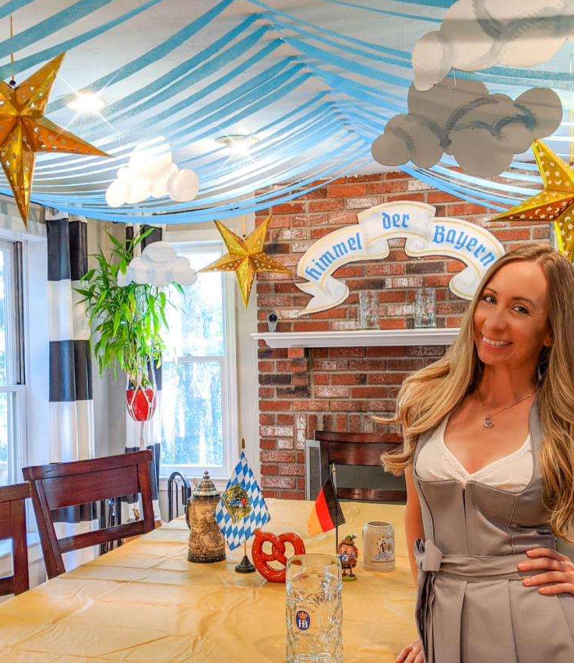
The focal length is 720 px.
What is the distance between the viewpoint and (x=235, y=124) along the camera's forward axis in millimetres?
3145

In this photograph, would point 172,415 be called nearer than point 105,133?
No

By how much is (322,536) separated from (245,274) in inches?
63.1

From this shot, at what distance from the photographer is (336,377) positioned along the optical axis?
14.1ft

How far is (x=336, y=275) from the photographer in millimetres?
4260

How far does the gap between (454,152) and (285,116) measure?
1.19 metres

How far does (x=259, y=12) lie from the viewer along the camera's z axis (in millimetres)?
2092

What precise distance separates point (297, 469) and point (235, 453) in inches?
18.2

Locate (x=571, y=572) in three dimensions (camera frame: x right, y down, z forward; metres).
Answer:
(0.52, 0.44, 1.30)

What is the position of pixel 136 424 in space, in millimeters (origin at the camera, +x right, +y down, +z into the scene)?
(-926, 574, 4441)

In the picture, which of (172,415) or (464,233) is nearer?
(464,233)

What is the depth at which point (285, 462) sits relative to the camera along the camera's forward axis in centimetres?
438

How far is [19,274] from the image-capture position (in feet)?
13.7

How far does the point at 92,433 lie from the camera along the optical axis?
4272 mm

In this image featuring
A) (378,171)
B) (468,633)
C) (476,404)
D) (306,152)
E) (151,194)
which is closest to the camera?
(468,633)

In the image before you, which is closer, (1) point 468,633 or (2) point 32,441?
(1) point 468,633

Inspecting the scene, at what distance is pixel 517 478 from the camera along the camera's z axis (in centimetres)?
131

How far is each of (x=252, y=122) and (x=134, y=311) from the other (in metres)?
1.53

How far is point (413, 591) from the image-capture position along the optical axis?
67.7 inches

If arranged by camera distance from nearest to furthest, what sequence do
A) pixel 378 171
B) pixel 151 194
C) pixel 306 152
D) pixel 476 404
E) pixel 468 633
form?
pixel 468 633 → pixel 476 404 → pixel 151 194 → pixel 306 152 → pixel 378 171

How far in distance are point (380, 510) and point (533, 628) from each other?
54.4 inches

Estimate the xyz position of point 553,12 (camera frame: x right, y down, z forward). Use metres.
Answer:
(0.49, -0.59, 1.33)

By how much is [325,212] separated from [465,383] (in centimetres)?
288
